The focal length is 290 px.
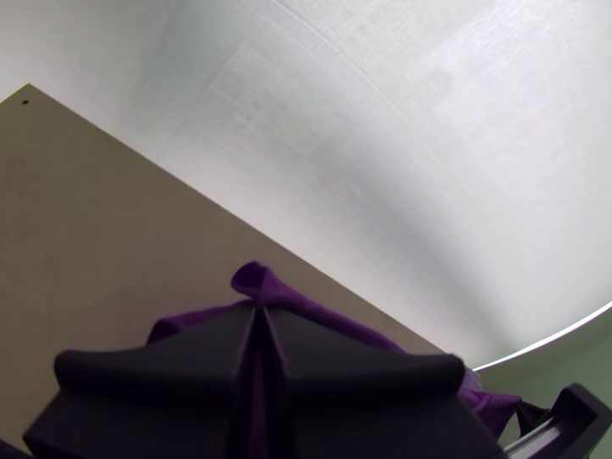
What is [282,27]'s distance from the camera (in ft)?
0.676

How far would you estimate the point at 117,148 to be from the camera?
0.240 m

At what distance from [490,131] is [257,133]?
0.254m

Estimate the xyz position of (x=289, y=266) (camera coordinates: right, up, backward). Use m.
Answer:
(-0.019, -0.043, -0.338)

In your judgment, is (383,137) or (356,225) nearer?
(383,137)

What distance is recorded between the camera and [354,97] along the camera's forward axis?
9.94 inches

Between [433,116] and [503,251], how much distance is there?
0.929ft

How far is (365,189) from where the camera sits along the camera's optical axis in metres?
0.328

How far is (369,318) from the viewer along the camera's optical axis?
40.9cm

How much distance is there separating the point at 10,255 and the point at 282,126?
0.880ft

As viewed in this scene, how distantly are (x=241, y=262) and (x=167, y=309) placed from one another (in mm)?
97

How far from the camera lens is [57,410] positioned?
2.7cm

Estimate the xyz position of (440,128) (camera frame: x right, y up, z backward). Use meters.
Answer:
(0.142, 0.102, -0.269)

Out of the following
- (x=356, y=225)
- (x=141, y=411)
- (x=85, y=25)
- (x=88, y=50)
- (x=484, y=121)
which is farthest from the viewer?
(x=356, y=225)

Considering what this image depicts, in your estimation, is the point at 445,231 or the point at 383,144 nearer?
the point at 383,144

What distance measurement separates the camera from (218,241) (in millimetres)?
281

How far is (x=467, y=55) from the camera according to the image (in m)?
0.212

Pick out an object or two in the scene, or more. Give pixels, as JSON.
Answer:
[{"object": "shirt", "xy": [254, 279]}]
